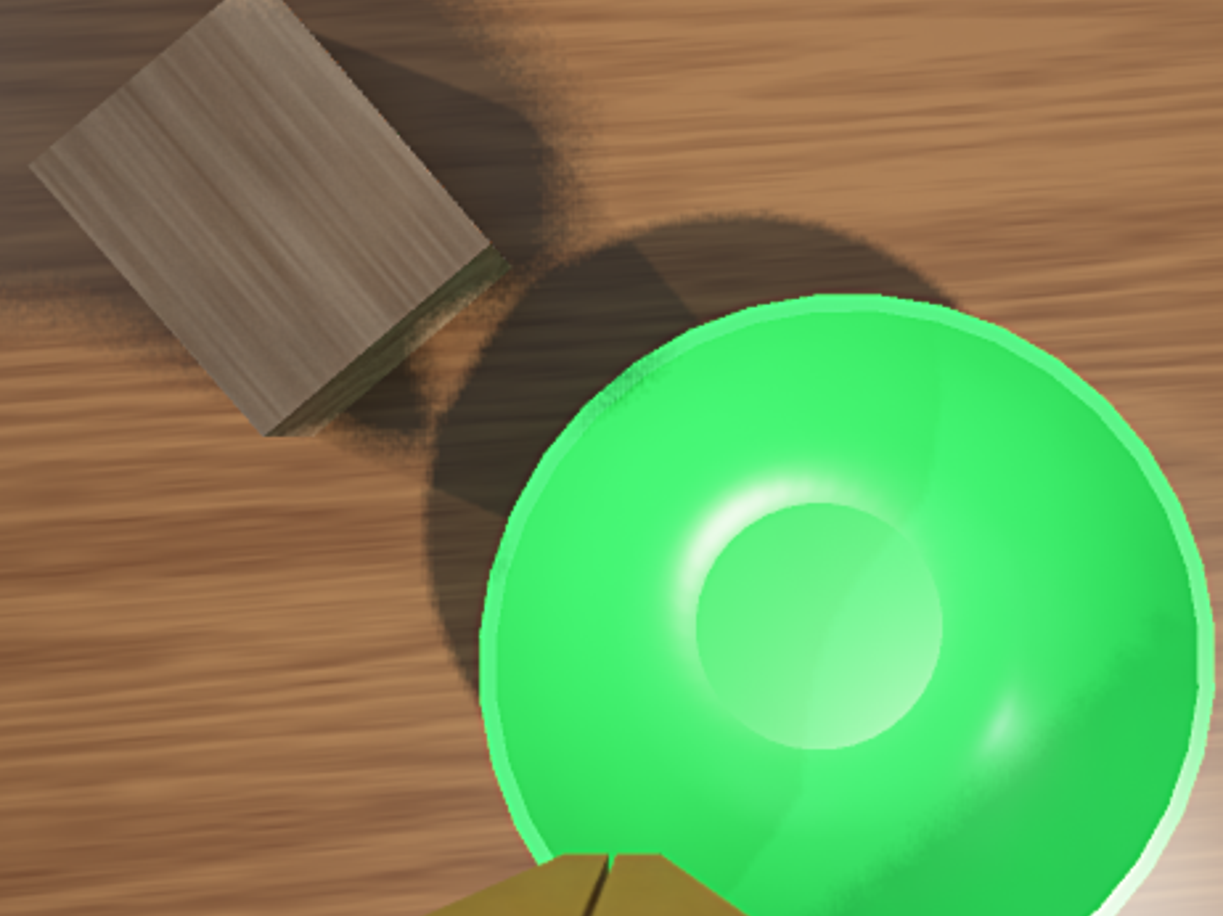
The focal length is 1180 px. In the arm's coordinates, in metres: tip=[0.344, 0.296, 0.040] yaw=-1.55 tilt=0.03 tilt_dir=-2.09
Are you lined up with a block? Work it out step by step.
Block: at (271, 215)
Going straight down, the gripper lands at: (634, 692)
Offset right in the image ~ -0.069 m
Offset up in the image ~ 0.097 m
Image right, in the arm's axes = (cos(yaw), sin(yaw)) = (cos(-1.55), sin(-1.55)) = (0.021, -1.000)
Image up, in the arm's axes = (-sin(yaw), cos(yaw)) = (1.000, 0.021)
Move = offset right * image right + offset up * image up = -0.069 * (0.021, -1.000) + 0.097 * (1.000, 0.021) = (0.096, 0.071) m
New position = tip + move = (0.344, 0.296) + (0.096, 0.071) = (0.440, 0.367) m
Length of the move = sqrt(0.096**2 + 0.071**2) = 0.119 m
Lined up (within 0.02 m)? 0.119 >= 0.02, so no
